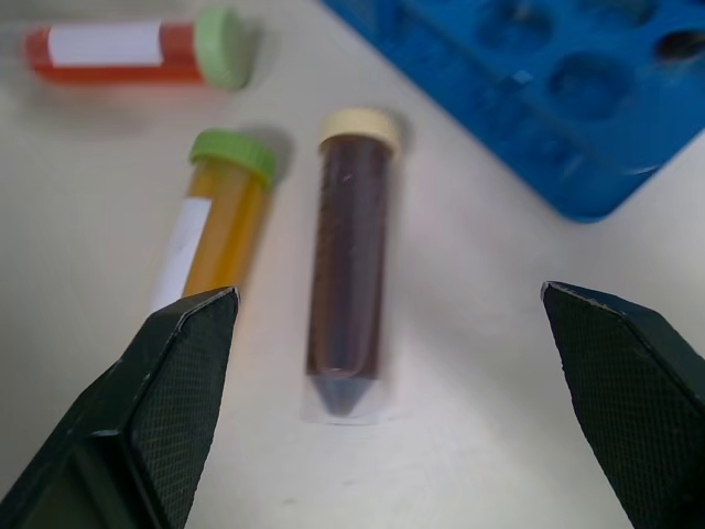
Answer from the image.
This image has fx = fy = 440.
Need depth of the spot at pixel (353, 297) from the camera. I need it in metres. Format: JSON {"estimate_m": 0.159}
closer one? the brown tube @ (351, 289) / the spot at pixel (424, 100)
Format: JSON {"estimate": "brown tube @ (351, 289)"}
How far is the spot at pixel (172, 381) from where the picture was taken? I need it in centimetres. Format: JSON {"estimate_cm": 6.6}
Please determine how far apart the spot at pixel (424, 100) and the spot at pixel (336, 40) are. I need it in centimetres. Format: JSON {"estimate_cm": 5.8}
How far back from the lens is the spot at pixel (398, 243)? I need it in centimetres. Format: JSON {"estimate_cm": 18.8}
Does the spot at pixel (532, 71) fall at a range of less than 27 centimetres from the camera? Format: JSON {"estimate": true}
